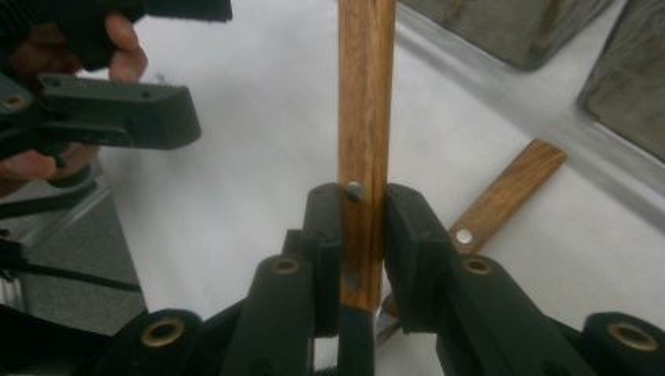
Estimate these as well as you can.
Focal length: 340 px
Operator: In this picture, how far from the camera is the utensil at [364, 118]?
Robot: ~3.3 in
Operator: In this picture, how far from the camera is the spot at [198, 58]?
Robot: ~10.4 in
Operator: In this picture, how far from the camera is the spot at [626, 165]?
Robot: ~5.8 in
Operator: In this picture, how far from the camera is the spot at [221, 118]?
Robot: ~9.1 in
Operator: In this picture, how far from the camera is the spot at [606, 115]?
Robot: ~5.9 in
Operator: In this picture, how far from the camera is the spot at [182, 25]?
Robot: ~11.3 in
